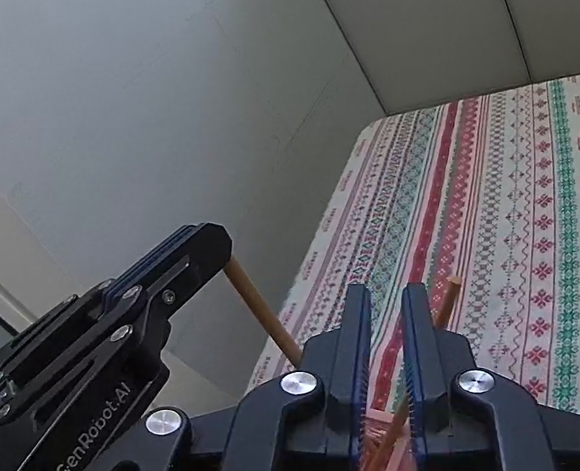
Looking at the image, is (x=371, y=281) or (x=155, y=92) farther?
(x=155, y=92)

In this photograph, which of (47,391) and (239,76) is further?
(239,76)

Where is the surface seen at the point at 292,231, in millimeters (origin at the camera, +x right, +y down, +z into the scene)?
(5, -8, 829)

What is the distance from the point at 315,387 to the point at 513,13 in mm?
984

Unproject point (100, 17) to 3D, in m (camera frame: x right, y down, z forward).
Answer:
(-0.283, -0.288, 0.527)

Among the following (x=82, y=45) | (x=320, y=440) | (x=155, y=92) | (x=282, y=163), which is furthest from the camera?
(x=282, y=163)

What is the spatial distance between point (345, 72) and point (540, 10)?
487 millimetres

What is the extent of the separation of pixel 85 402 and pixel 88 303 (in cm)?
8.1

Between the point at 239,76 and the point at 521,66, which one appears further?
the point at 521,66

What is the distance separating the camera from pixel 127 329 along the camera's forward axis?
0.384ft

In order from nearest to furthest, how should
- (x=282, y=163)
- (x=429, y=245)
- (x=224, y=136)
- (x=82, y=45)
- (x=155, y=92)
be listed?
(x=429, y=245)
(x=82, y=45)
(x=155, y=92)
(x=224, y=136)
(x=282, y=163)

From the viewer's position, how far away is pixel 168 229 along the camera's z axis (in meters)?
0.621

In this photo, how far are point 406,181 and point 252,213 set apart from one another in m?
0.305

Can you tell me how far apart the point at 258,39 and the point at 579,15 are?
0.687 m

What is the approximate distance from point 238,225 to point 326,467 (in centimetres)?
66.6

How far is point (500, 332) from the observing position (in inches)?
13.09

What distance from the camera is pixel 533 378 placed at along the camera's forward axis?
28.4 centimetres

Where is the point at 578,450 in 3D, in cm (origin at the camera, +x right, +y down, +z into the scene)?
(4.6, 3.9, 5.7)

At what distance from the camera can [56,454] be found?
0.081 m

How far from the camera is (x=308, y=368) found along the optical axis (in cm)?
9.1

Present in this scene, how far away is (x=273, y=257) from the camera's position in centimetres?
78.5

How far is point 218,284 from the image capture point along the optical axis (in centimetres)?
68.2

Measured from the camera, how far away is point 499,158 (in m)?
0.462
